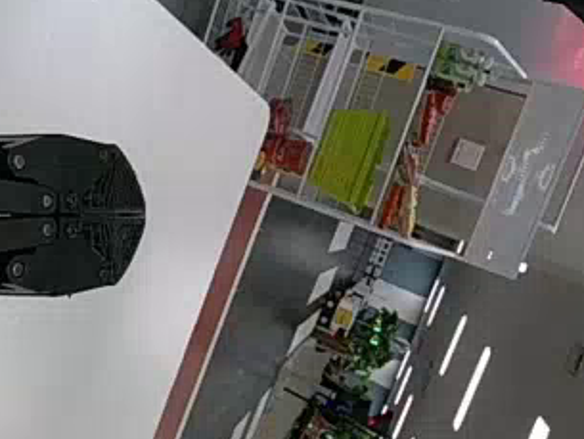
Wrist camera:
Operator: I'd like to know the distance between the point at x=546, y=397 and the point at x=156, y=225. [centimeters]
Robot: About 435.6 cm
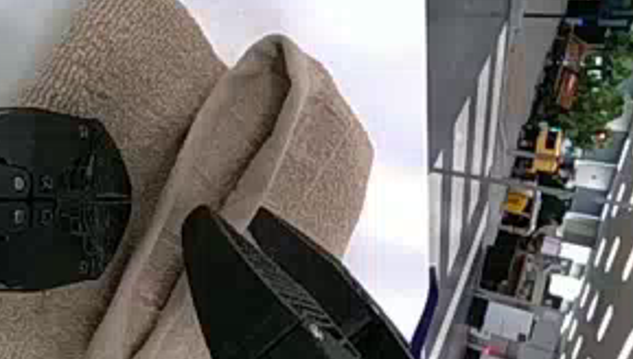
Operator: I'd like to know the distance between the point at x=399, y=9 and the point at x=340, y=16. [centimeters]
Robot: About 13.2 cm
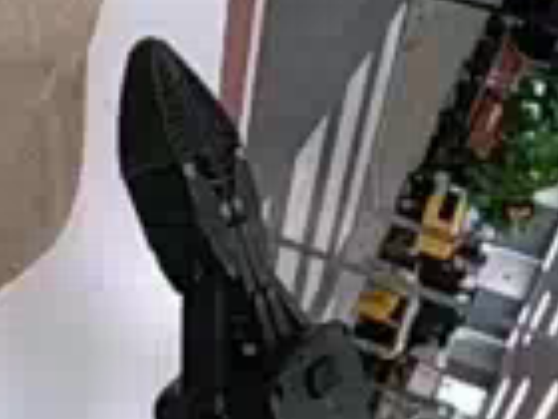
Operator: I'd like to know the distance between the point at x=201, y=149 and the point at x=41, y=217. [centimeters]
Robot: About 8.8 cm
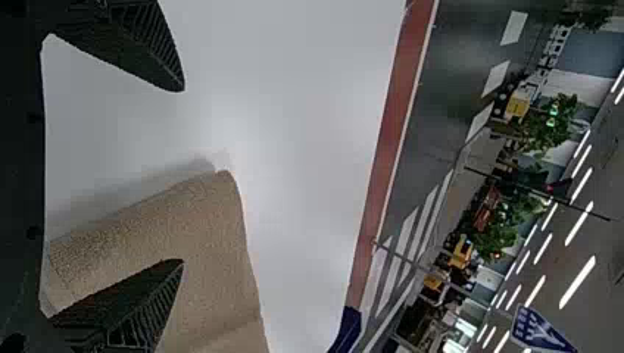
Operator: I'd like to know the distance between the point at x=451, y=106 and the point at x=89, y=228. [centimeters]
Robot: About 452.8 cm
